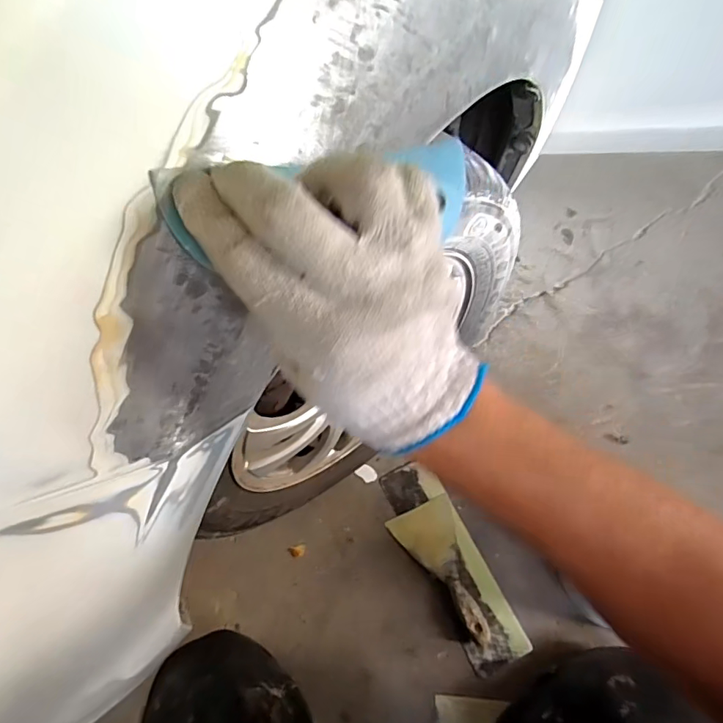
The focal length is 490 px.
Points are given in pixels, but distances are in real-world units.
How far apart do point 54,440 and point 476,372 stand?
0.19m

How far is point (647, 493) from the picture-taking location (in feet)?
0.73

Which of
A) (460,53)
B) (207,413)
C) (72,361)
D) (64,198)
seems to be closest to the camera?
(64,198)

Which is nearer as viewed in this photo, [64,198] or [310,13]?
[64,198]

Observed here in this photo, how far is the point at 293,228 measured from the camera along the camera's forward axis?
6.62 inches

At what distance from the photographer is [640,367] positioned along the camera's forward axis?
0.93 meters

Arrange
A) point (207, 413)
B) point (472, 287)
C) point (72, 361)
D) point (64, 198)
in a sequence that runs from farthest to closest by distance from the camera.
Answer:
point (472, 287), point (207, 413), point (72, 361), point (64, 198)

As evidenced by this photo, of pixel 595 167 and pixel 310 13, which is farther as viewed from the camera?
pixel 595 167

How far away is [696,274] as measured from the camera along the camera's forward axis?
1002mm

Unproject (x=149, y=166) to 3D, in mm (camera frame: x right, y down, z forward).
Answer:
(-81, -74, 187)

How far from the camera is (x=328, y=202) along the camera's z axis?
0.18m

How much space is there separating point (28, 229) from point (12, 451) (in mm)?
89

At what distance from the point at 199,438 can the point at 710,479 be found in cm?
82.9

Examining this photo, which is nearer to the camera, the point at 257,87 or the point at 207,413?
the point at 257,87

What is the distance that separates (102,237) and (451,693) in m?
0.73

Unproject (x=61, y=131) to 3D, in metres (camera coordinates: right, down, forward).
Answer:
(-0.101, -0.077, 0.165)

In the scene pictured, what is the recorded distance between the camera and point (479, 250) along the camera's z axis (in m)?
0.55

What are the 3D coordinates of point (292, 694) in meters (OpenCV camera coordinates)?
(-0.070, 0.339, 0.502)

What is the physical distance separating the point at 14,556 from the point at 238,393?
0.12m

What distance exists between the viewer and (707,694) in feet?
0.69

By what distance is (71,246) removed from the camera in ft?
0.59

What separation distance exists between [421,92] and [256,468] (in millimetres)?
424

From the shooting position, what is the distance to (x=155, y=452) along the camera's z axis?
0.24 m
